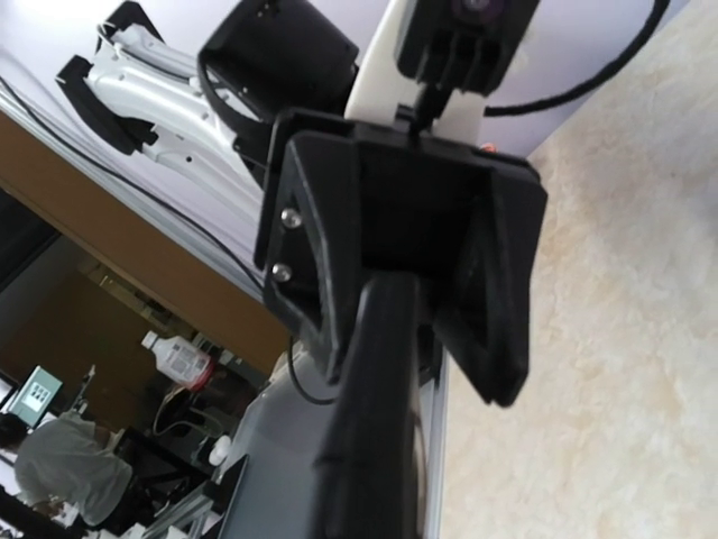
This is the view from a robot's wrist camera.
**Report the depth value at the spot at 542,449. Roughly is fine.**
The spot at 542,449 appears at a camera distance of 0.35 meters.

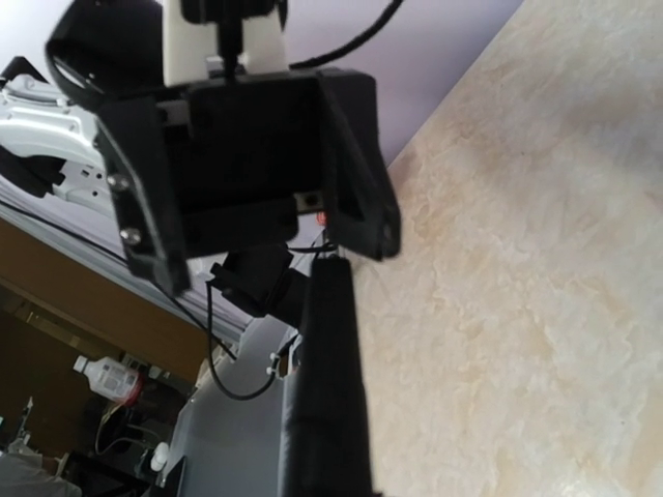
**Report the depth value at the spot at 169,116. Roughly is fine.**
The spot at 169,116 appears at a camera distance of 0.19 meters.

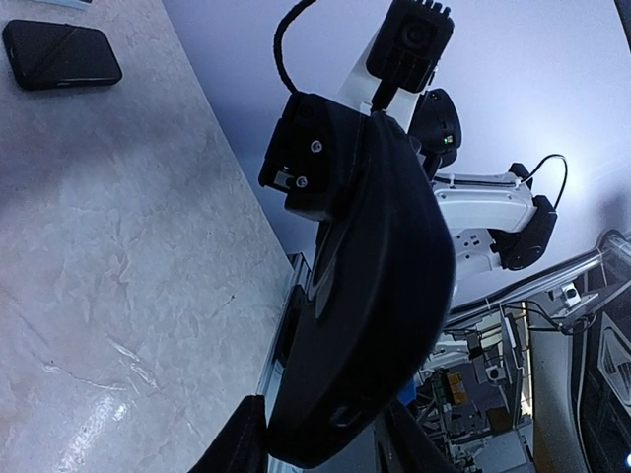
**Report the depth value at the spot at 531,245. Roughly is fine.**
The spot at 531,245 appears at a camera distance of 0.41 meters.

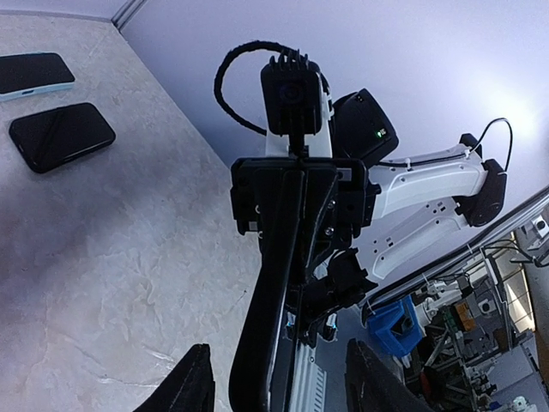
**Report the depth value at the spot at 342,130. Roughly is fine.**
The spot at 342,130 appears at a camera distance of 0.28 meters.

